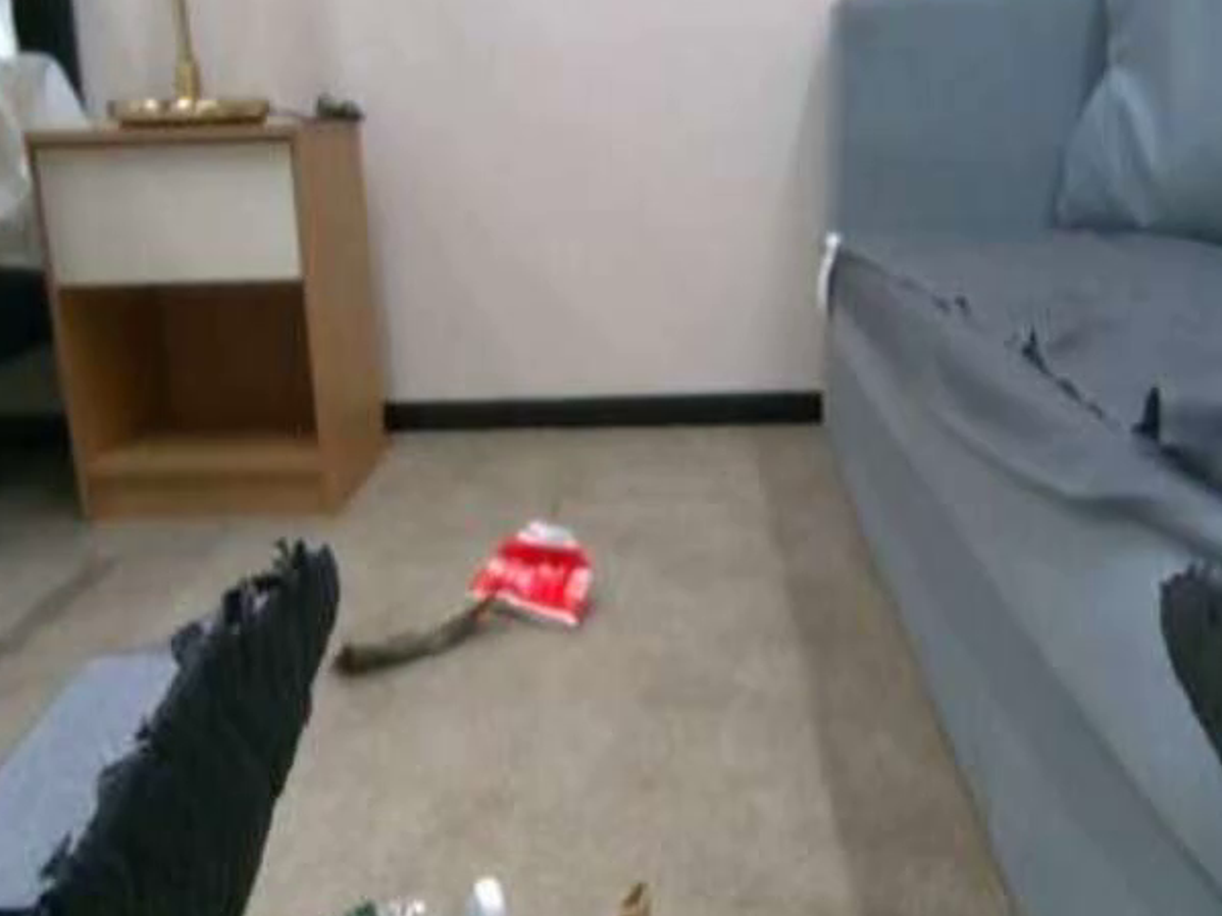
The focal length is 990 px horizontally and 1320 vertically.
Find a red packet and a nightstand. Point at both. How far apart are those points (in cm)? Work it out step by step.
Red packet: at (535, 572), depth ≈ 125.2 cm
Nightstand: at (209, 251), depth ≈ 142.9 cm
Difference in the image plane ≈ 61.1 cm
Depth difference = 142.9 − 125.2 = 17.7 cm
Straight-line distance = √(difference in the image plane² + depth difference²) = √(61.1² + 17.7²) = 63.6 cm
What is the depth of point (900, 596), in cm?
110.4
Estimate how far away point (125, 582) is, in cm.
133.9
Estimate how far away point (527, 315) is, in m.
1.85
